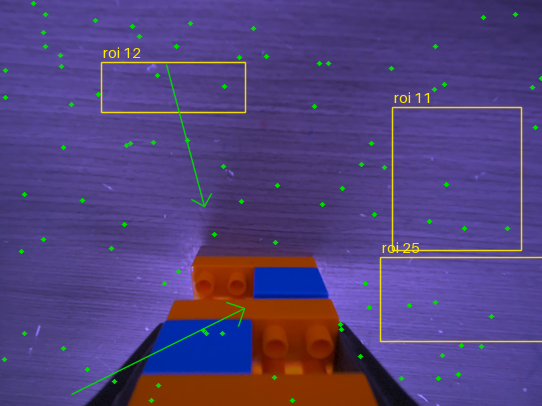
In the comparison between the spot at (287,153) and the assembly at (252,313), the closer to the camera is the assembly at (252,313).
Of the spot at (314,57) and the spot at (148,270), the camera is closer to the spot at (314,57).
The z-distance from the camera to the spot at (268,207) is 11.4 cm.
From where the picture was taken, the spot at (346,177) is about 11.0 cm away.
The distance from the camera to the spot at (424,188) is 11.2 cm.
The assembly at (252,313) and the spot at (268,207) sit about 4.9 cm from each other.
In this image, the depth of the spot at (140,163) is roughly 10.7 cm.
